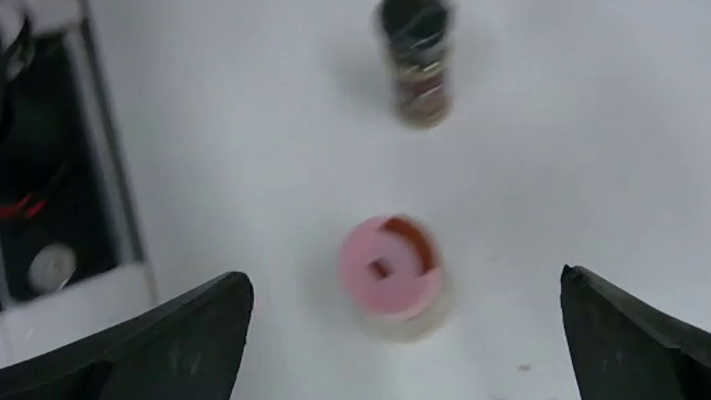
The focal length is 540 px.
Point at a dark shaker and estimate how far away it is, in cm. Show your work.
Location: (416, 58)
Edge pixels: (386, 55), (448, 55)
Size in the image = 448 - 386 = 62 px
Physical size ≈ 3.7 cm
Distance from the camera = focal length * physical size / size in the image = 540 * 3.7 / 62 = 32.2 cm
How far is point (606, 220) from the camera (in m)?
0.365
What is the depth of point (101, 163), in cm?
38.4
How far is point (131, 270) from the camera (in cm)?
36.1
